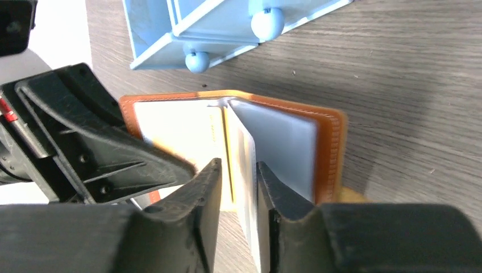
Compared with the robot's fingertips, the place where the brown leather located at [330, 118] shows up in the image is higher.
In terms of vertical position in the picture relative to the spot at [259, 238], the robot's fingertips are further up.
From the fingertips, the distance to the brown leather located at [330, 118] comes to 0.061 meters.
